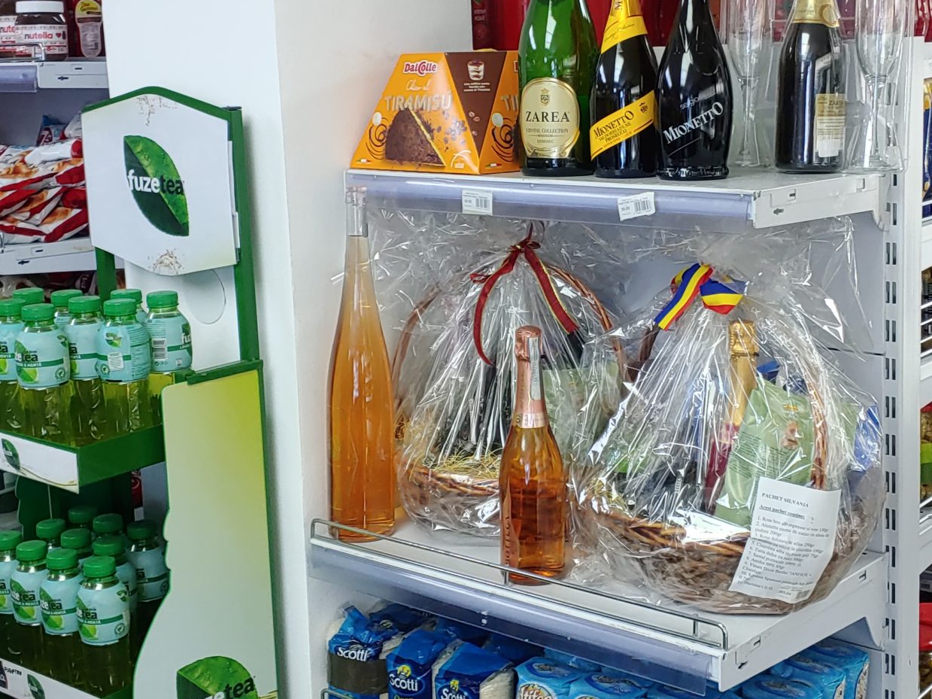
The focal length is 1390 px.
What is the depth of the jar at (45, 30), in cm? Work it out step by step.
Endpoints: (41, 0), (41, 60)
Actual span ≈ 10.1 cm
Span in pixels = 60 − 0 = 60 px
Distance = focal length × actual span ÷ span in pixels = 1390 × 10.1 ÷ 60 = 234.0 cm
